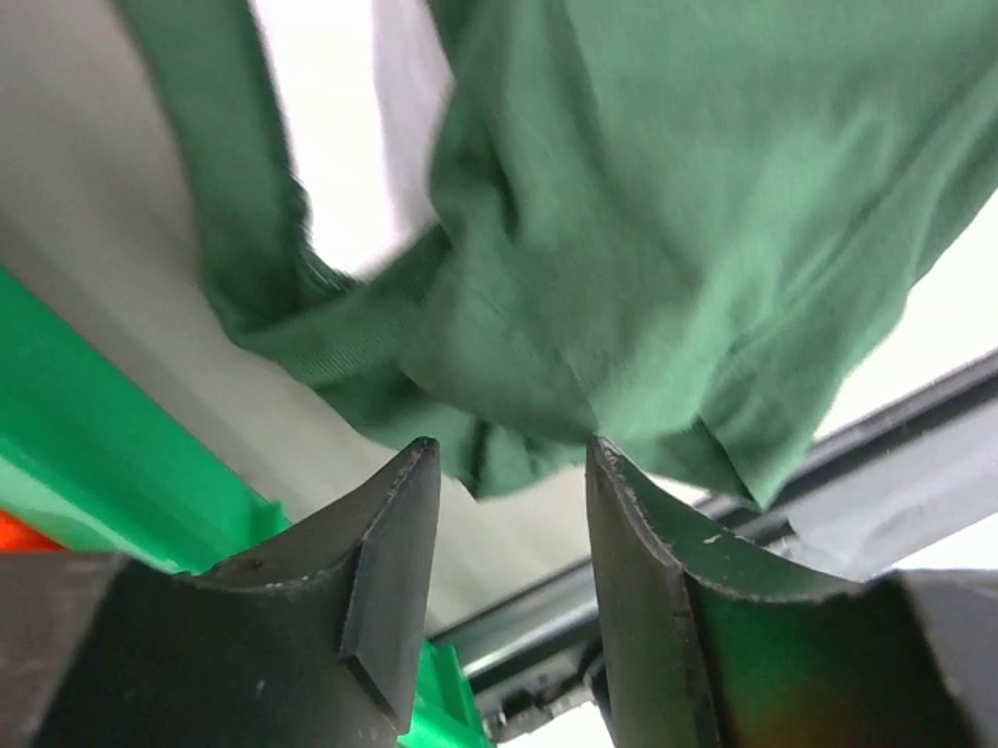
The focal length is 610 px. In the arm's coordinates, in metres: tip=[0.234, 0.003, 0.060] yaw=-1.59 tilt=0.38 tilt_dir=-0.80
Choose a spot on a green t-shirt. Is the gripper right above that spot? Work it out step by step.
Green t-shirt: pixel (697, 198)
Spot straight below the gripper: (504, 438)
Offset right in the picture ≈ 0.045 m
Offset up in the picture ≈ 0.057 m
Picture right, in the arm's axes = (cos(yaw), sin(yaw)) = (cos(-1.59), sin(-1.59)) = (-0.019, -1.000)
Picture up, in the arm's axes = (-sin(yaw), cos(yaw)) = (1.000, -0.019)
Move = offset right × picture right + offset up × picture up = 0.045 × (-0.019, -1.000) + 0.057 × (1.000, -0.019) = (0.056, -0.046) m
Goal = tip + move = (0.234, 0.003) + (0.056, -0.046) = (0.290, -0.043) m
Distance to move = √(0.056² + (-0.046)²) = 0.072 m
Lined up (within 0.02 m)? 0.072 ≥ 0.02, so no
